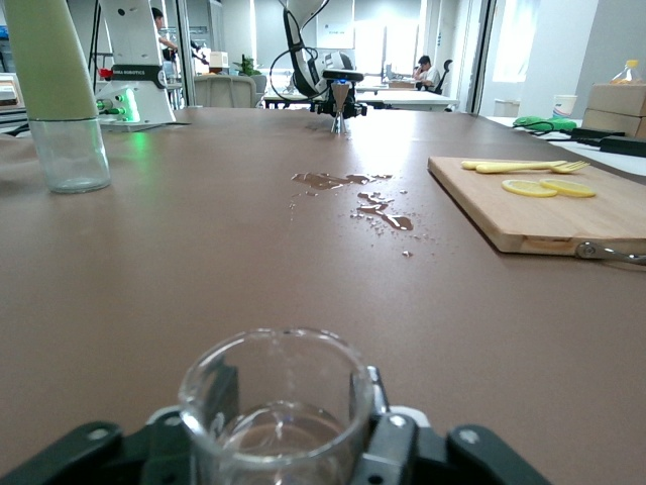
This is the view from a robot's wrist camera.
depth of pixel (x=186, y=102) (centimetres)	164.0
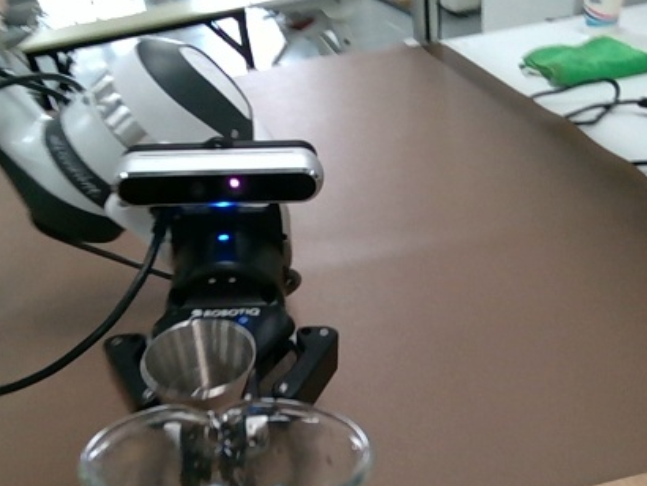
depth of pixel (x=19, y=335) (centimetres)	51.7
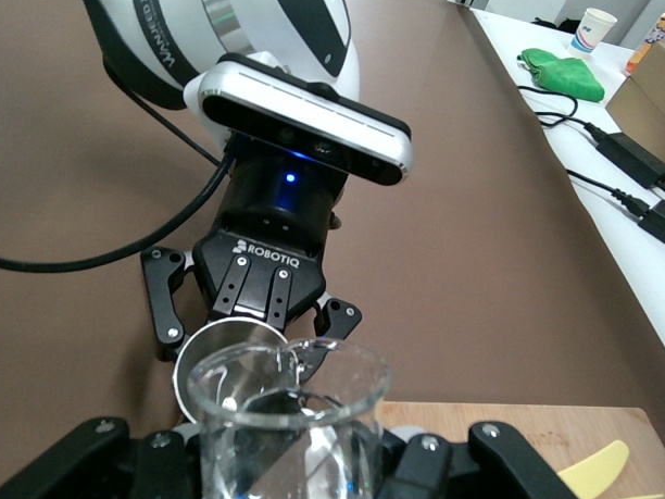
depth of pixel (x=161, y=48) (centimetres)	25.5
